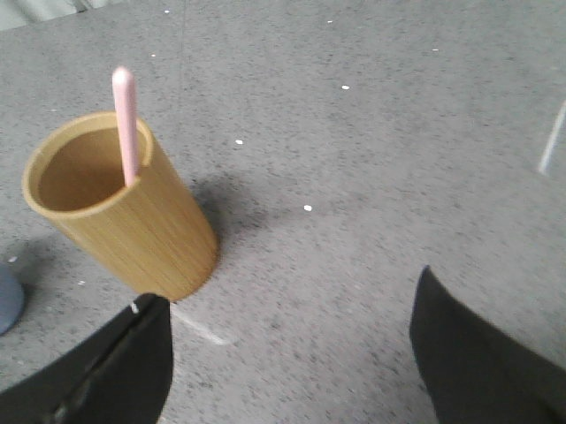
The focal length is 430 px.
Give me the fingertip distance to the pale-pink chopstick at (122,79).
Answer: 12.8 cm
Relative to where the hand is now, is the tan bamboo holder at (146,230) left or right?
Answer: Left
How far in the gripper's pointing direction does the tan bamboo holder lie beyond the fingertips?
Answer: 14.8 cm
